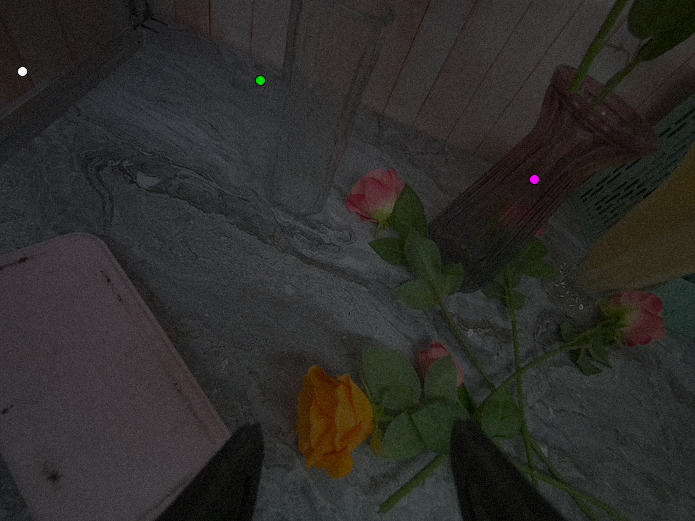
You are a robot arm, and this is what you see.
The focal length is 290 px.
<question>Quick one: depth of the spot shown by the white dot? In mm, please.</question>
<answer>About 327 millimeters.</answer>
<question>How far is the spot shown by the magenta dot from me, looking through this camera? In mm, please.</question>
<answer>About 252 millimeters.</answer>
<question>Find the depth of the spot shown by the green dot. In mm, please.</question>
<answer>About 457 millimeters.</answer>
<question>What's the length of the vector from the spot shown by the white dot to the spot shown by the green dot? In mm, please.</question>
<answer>About 260 millimeters.</answer>
